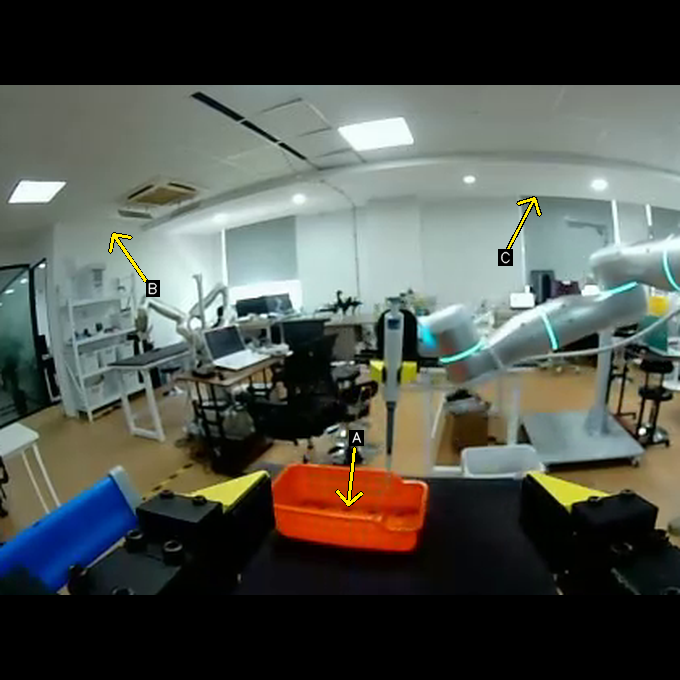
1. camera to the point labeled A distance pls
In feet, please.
2.2
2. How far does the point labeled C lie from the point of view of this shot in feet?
14.5
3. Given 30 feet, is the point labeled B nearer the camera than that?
Yes
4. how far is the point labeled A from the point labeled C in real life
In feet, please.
17.9
